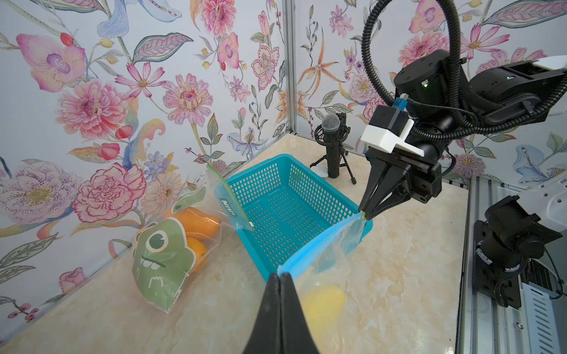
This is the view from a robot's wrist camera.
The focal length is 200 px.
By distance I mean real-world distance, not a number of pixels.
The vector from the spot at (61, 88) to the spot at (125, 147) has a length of 0.148 m.
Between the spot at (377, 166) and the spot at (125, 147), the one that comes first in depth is the spot at (377, 166).
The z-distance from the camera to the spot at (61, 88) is 0.381 m.
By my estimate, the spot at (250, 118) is 0.808 m from the camera.
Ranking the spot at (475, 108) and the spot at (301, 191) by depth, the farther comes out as the spot at (301, 191).
